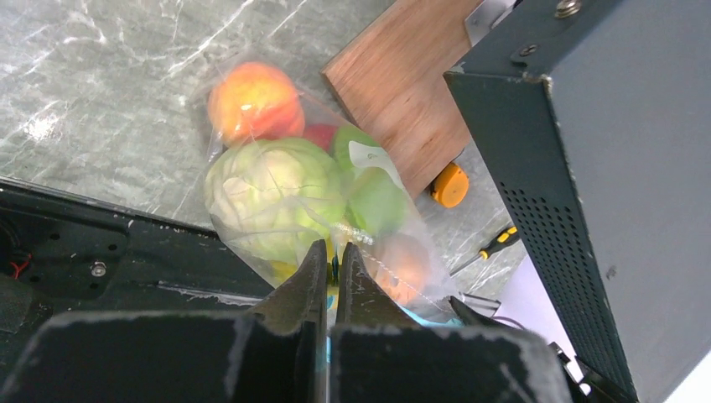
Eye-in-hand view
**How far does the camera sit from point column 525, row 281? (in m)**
0.836 metres

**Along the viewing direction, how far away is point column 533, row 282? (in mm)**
822 millimetres

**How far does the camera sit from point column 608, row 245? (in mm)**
135 millimetres

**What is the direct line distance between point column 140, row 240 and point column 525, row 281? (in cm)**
79.5 centimetres

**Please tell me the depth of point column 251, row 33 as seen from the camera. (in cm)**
30.2 centimetres

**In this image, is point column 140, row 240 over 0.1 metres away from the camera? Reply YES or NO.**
YES

